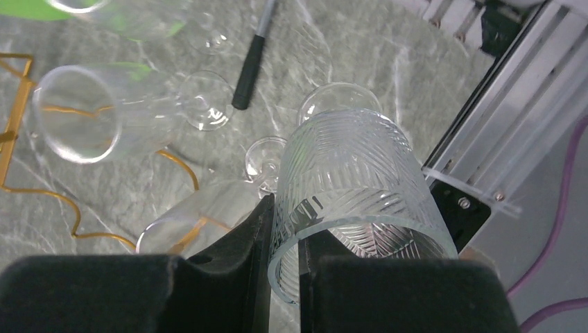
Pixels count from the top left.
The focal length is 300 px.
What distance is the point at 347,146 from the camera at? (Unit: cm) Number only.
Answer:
12.3
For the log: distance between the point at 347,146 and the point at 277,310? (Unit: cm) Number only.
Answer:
36.0
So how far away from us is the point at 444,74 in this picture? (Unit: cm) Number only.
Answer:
30.9
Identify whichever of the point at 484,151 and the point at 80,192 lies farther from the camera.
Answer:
point at 80,192
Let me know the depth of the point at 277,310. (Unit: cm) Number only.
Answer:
41.3
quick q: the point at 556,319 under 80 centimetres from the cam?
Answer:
Yes.
